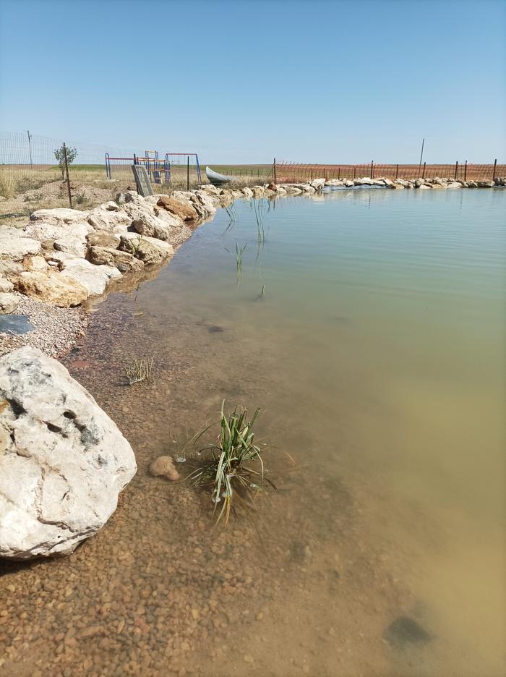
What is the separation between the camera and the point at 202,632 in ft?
6.15

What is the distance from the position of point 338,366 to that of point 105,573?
2.67 meters

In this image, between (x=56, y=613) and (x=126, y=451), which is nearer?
(x=56, y=613)

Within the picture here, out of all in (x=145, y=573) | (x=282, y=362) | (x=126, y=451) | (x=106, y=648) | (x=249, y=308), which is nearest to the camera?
(x=106, y=648)

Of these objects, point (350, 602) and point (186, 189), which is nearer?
point (350, 602)

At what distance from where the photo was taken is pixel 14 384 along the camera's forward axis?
222 cm

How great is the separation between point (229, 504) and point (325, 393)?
4.83 feet

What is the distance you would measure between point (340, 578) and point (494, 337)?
356 centimetres

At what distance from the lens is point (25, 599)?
1.97 meters

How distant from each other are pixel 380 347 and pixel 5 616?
146 inches

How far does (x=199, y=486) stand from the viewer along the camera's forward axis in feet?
8.80

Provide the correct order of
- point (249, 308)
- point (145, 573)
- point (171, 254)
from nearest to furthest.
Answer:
1. point (145, 573)
2. point (249, 308)
3. point (171, 254)

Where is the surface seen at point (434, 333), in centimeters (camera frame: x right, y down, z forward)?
(196, -6, 486)

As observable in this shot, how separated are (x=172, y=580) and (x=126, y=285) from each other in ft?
19.1

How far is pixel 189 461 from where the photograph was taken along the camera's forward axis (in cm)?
289

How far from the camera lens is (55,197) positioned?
48.9 ft

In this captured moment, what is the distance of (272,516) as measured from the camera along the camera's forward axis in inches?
97.8

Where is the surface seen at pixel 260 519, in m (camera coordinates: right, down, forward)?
(0.04, 0.99, 2.46)

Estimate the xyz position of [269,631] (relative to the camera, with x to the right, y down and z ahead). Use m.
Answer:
(0.07, 1.22, 1.88)

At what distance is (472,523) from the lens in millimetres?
2398

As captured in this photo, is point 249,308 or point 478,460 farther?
point 249,308

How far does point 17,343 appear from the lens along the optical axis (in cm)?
444

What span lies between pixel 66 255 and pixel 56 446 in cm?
574
